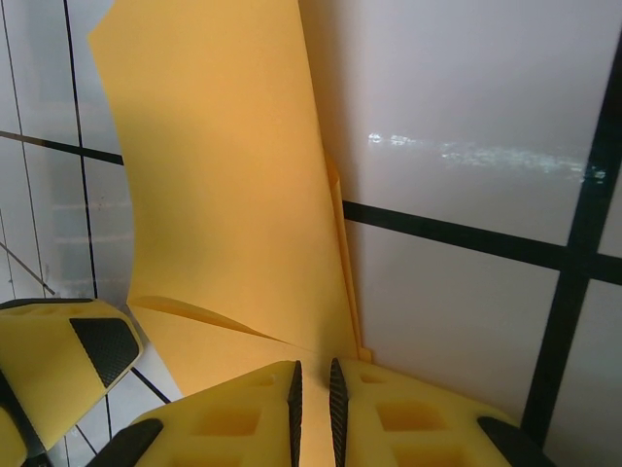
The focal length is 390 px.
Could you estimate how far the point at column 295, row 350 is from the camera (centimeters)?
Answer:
Approximately 10.1 cm.
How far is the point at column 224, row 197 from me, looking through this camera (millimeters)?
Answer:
Maybe 108 mm.
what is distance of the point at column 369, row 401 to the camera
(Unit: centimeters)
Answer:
About 6.8 cm from the camera.
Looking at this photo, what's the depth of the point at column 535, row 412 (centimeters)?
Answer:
It's 6.6 cm away.
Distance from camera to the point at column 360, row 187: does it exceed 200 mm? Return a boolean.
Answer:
false
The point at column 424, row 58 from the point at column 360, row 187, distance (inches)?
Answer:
Best guess: 1.1 in.
